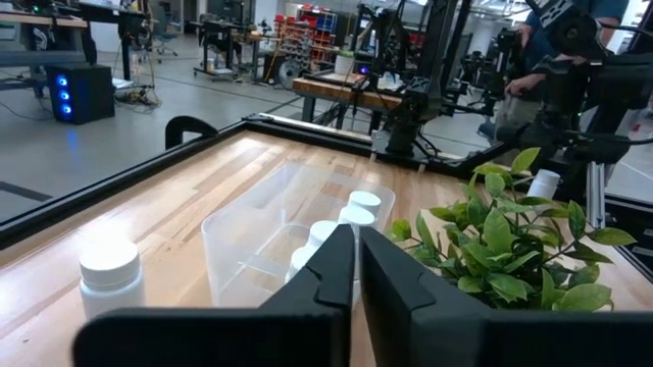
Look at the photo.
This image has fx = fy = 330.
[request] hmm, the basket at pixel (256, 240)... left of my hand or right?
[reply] left
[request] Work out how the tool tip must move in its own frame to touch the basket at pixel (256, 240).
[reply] left by 3.7 in, down by 5.2 in and forward by 9.4 in
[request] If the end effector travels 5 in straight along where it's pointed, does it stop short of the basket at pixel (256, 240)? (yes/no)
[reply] yes
